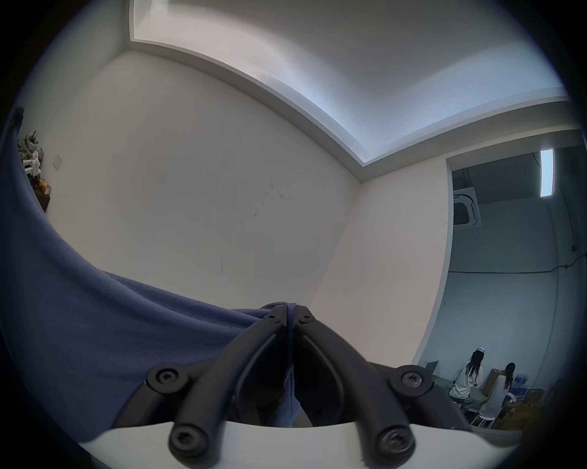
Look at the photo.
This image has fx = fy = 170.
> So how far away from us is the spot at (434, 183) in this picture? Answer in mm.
792 millimetres
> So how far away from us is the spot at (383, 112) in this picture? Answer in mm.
1074 millimetres
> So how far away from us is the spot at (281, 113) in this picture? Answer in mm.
1185 millimetres
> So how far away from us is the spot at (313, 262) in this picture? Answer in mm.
1245 millimetres
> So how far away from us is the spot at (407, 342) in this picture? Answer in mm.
532 millimetres
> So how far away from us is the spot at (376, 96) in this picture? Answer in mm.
968 millimetres
